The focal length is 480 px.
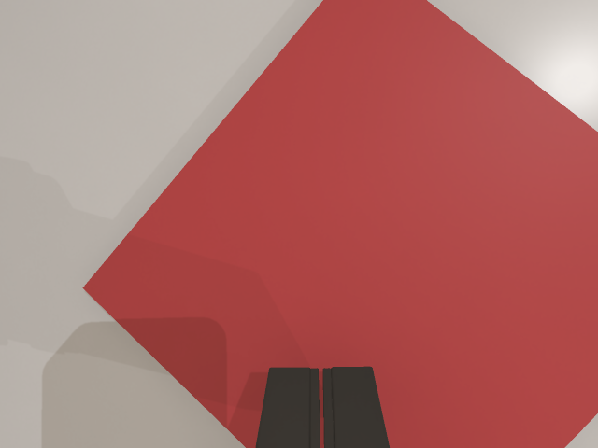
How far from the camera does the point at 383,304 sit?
10.6 centimetres

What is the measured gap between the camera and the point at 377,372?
0.106 m

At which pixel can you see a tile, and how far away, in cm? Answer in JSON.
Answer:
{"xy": [380, 238], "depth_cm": 10.7}

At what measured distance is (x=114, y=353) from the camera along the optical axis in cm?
11.8

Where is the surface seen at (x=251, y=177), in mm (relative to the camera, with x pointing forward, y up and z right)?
(111, 11, -11)

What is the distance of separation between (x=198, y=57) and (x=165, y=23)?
1.2cm

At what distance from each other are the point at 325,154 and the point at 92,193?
60 mm

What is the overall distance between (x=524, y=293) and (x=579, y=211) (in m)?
0.021

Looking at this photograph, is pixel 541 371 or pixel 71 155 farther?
pixel 71 155

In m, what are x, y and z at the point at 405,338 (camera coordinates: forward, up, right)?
(0.105, -0.025, 0.023)

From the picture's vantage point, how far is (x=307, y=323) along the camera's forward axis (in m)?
0.108

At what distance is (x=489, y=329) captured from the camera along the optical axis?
0.337 feet

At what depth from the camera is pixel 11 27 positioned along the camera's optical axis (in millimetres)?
125

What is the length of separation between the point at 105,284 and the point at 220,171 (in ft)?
0.128

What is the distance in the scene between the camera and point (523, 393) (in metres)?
0.101

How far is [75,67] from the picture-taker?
122 mm
